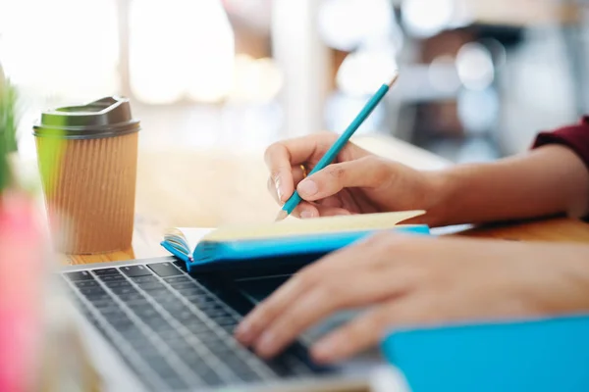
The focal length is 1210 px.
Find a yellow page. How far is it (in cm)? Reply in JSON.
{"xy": [312, 225], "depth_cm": 88.8}
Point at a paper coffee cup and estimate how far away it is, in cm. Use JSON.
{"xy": [88, 173], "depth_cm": 102.1}
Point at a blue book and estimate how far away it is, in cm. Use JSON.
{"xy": [281, 238], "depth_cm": 87.3}
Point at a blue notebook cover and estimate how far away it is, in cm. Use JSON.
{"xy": [275, 246], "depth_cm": 88.0}
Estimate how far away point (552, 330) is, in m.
0.751
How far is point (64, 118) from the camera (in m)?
1.015
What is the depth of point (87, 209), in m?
1.031
